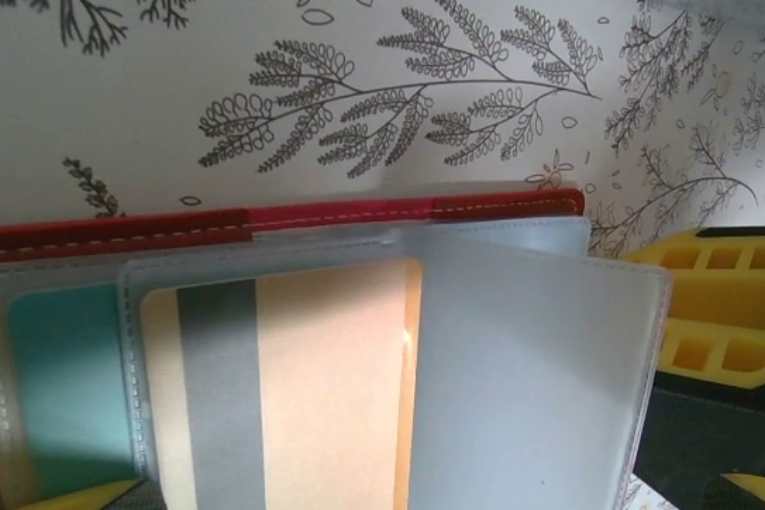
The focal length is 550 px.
- If this photo were mirrored left-to-right, would the teal card near 61,386 then appear to the left of the tan-gold credit card near 324,428?
- no
- To drag a cursor across this photo from the tan-gold credit card near 324,428 to the teal card near 61,386, which way would you move the mouse, left or right?
- left
